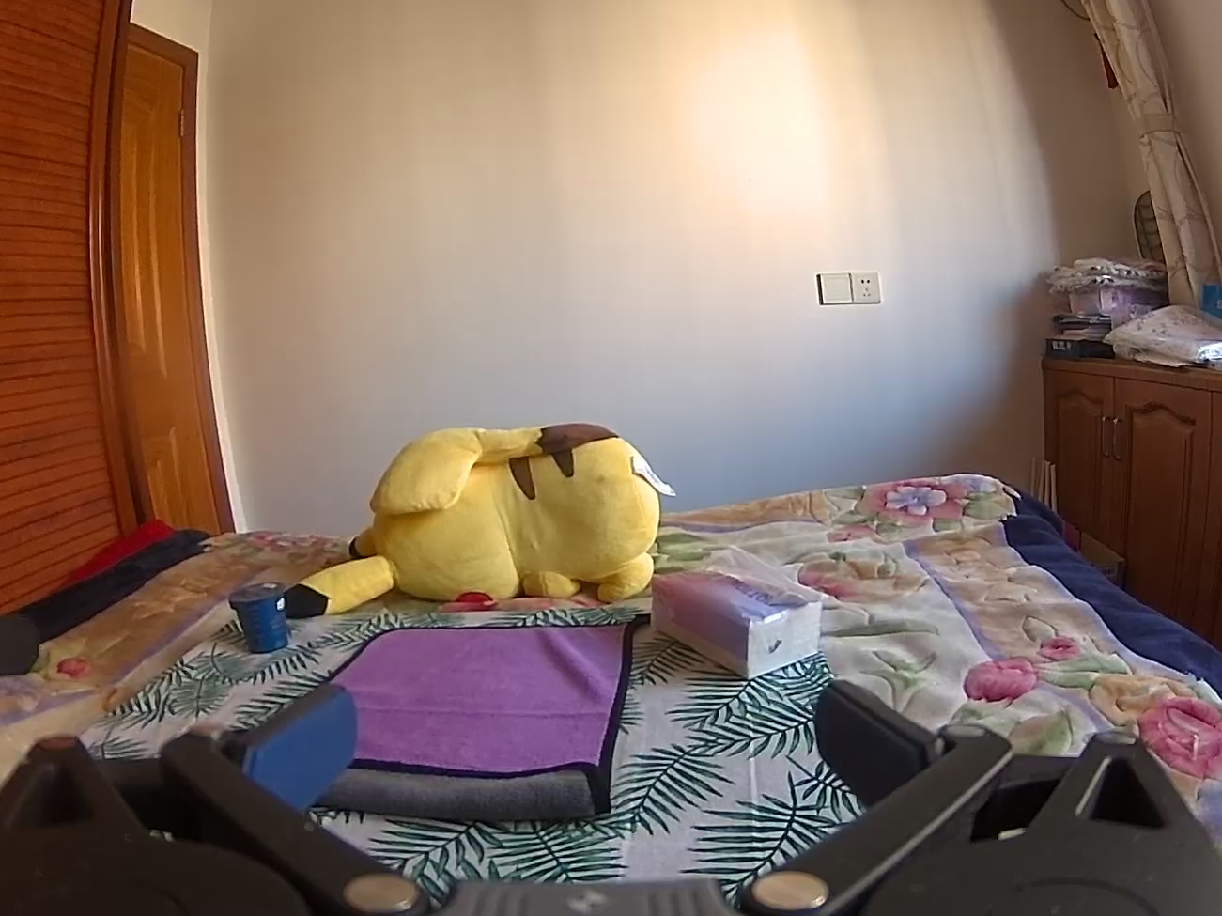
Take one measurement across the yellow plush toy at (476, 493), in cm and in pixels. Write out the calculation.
Physical span ≈ 21.2 cm
Opposite edges: (473, 428), (481, 592)
Span in pixels = √((481 − 473)² + (592 − 428)²) = 164 px
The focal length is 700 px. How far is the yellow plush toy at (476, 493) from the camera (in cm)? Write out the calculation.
Distance from the camera = focal length × physical span / span in pixels = 700 × 21.2 / 164 = 90.5 cm
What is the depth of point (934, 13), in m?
1.408
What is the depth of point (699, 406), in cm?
179.8
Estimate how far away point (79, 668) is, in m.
0.640
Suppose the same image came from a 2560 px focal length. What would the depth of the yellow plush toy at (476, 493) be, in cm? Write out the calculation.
Distance from the camera = focal length × physical span / span in pixels = 2560 × 21.2 / 164 = 330.9 cm
